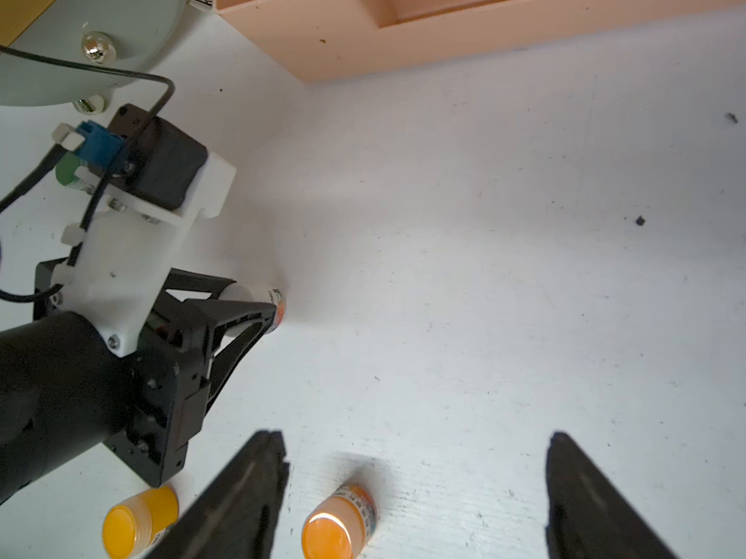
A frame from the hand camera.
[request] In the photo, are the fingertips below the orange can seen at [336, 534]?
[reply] No.
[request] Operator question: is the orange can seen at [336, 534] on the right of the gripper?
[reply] no
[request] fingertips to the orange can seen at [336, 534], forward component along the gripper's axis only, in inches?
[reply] Counting only the direction the gripper points, the orange can seen at [336, 534] is ahead of the jaw tips by 2.7 in.
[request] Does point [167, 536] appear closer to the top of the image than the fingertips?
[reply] No.
